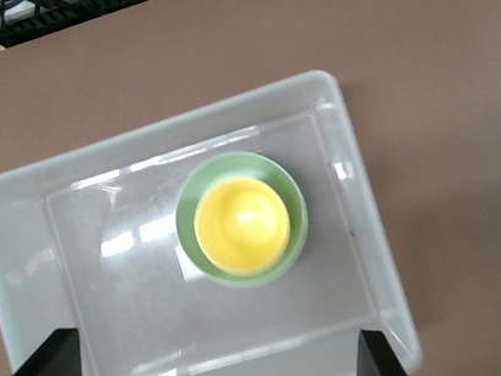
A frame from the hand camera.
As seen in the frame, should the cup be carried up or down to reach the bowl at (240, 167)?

Up

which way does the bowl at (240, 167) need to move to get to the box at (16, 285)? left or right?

Left

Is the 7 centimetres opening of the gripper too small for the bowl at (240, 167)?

Yes

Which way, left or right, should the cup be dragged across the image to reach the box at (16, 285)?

Left

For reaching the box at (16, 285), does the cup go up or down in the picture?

Down

